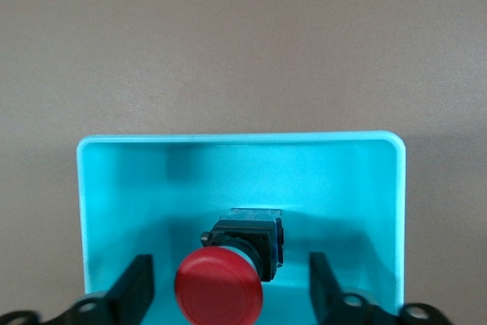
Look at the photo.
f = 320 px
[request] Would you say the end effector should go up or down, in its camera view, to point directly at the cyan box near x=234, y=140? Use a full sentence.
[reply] For pointing at the cyan box near x=234, y=140, the required shift in the wrist image is up.
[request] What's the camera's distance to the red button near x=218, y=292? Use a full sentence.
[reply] The red button near x=218, y=292 is at a depth of 12.9 cm.
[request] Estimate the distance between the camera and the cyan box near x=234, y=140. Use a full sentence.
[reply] Along the camera's viewing axis, the cyan box near x=234, y=140 is 13.5 cm out.
